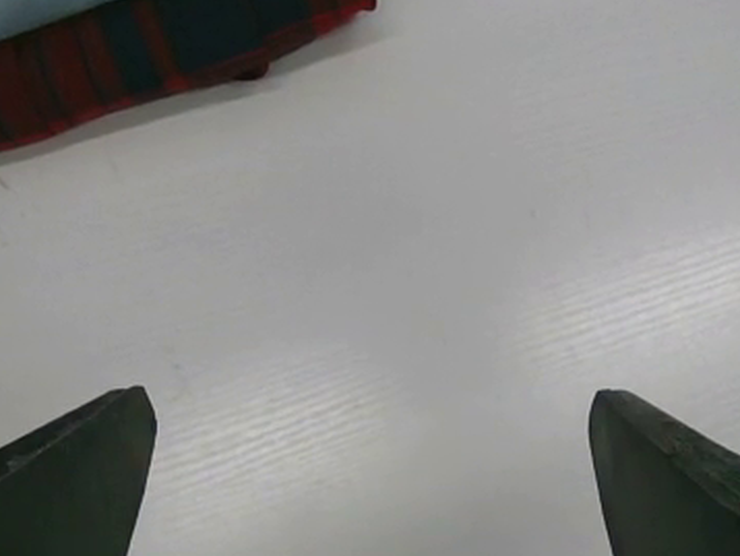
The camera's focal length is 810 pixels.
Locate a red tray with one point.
I can't see the red tray here.

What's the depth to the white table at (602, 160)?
Estimated at 41 centimeters.

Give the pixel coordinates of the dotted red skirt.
This photo doesn't show any dotted red skirt.

